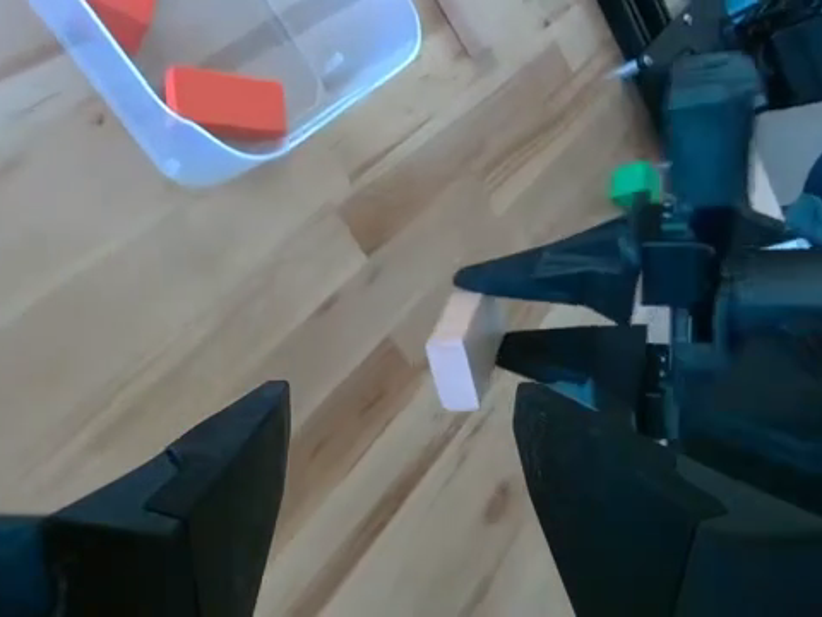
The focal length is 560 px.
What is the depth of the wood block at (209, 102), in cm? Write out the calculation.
Physical span ≈ 6.2 cm
Edges: (166, 95), (284, 115)
Apparent span = √((284 - 166)² + (115 - 95)²) = 120 px
Distance = focal length · physical span / apparent span = 560 · 6.2 / 120 = 28.9 cm
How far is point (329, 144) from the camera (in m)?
0.340
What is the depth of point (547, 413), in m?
0.092
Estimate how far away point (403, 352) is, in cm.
35.7
